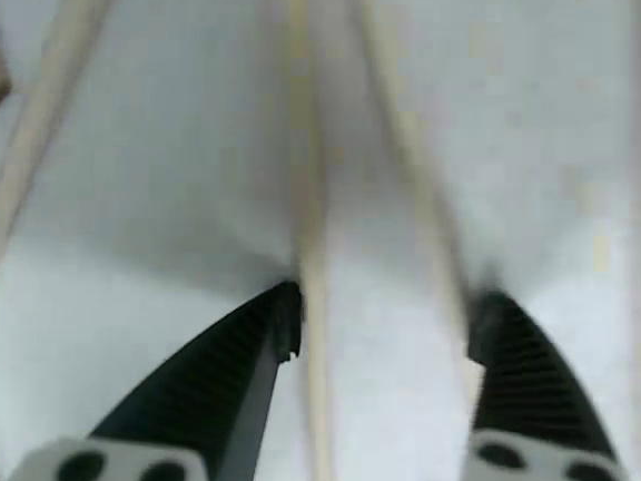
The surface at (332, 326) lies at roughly 12.2cm from the camera.
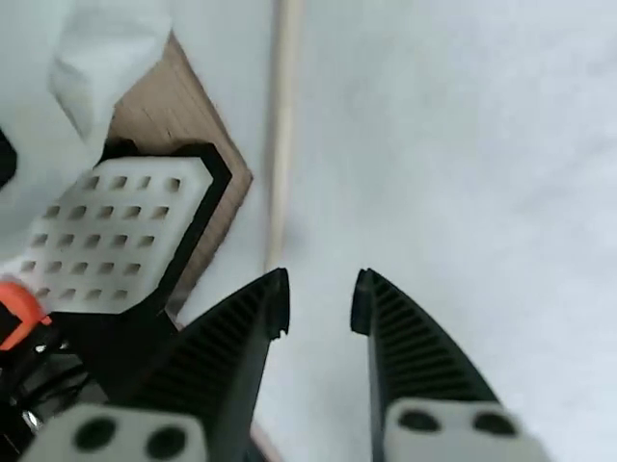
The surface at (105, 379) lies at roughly 16.0cm from the camera.
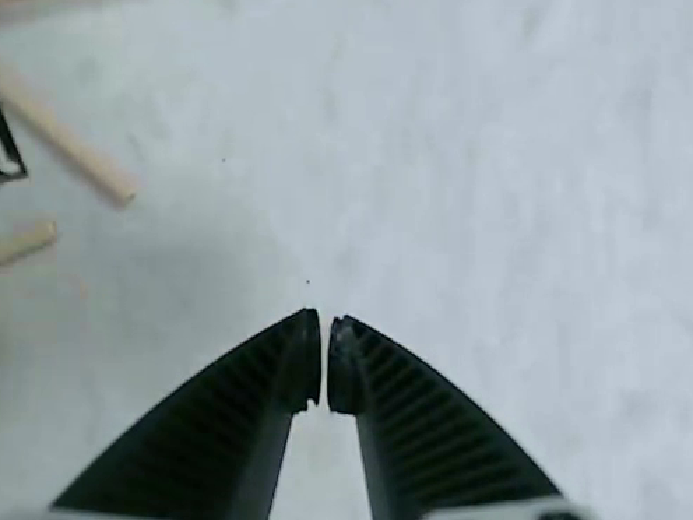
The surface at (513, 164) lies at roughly 18.9cm from the camera.
